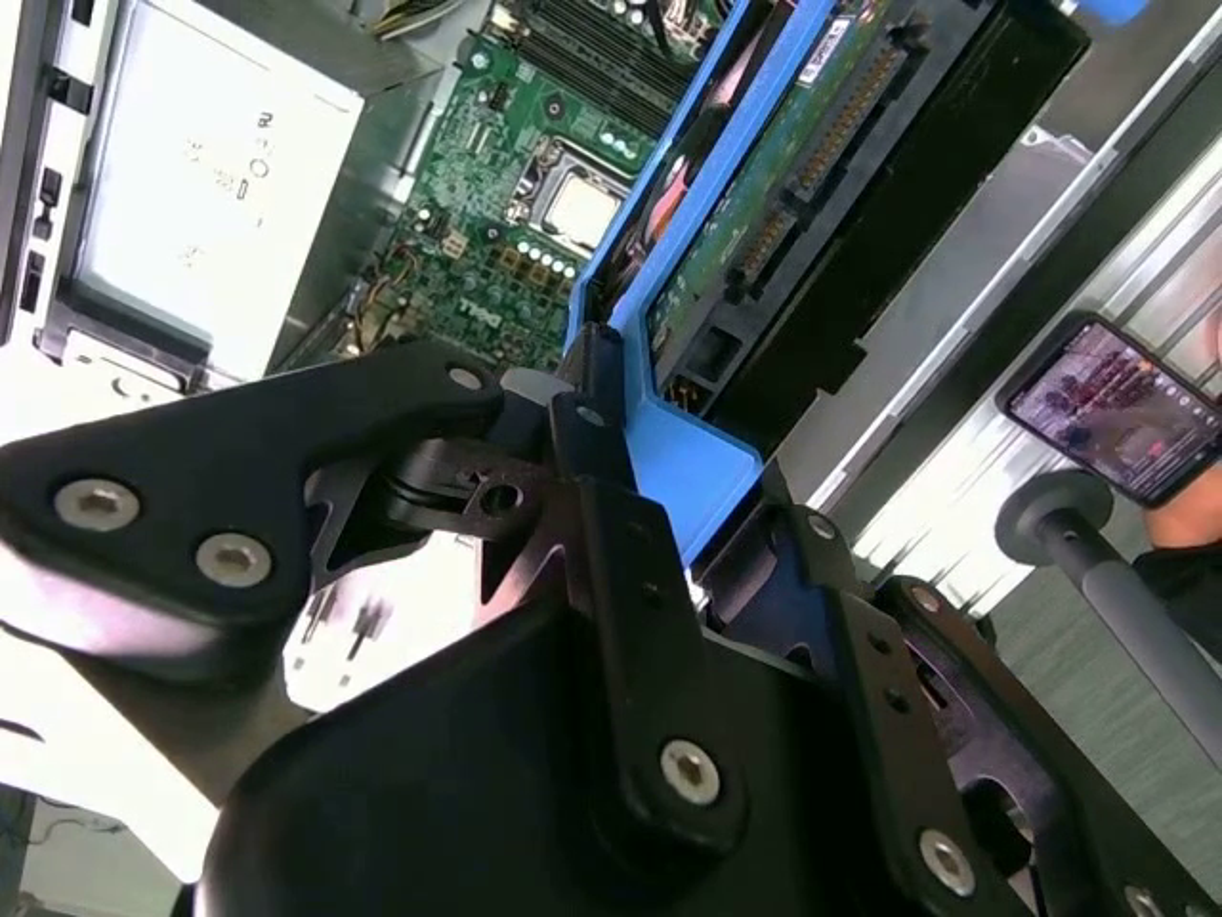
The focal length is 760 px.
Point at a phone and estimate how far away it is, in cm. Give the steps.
Pixel: (1096, 396)
Opposite edges: (1081, 465), (1155, 358)
Size in the image = sqrt((1155 - 1081)^2 + (465 - 358)^2) = 130 px
True size: about 8.0 cm
Distance from the camera = focal length * true size / size in the image = 760 * 8.0 / 130 = 46.8 cm
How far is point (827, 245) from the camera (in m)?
0.121
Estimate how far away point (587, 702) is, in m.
0.072
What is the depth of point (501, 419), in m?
0.114
